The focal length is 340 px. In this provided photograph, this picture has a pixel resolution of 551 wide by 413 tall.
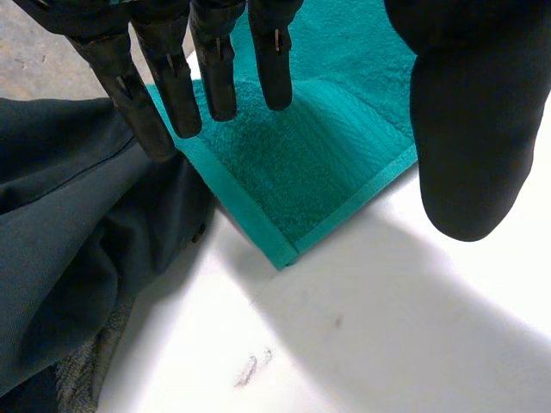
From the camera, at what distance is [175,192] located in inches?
8.80

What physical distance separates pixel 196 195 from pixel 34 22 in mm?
493

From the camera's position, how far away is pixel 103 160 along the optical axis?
23.2 cm

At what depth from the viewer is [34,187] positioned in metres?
0.200

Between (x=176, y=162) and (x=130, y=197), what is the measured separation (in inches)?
1.63

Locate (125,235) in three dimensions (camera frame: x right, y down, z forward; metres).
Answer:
(-0.087, 0.015, 0.195)

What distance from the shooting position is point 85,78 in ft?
1.866

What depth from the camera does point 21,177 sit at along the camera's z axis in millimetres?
204

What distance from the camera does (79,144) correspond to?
234 mm

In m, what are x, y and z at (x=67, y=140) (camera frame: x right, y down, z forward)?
(-0.143, -0.047, 0.229)

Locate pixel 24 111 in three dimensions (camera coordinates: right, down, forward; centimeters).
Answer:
(-16.0, -6.2, 21.2)

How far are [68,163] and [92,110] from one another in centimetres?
4.7

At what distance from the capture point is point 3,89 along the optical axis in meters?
0.515

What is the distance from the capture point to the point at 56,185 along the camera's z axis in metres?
0.209

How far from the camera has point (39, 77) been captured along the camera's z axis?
0.534 meters

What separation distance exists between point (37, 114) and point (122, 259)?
114 millimetres

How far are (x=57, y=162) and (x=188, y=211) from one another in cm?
9.1
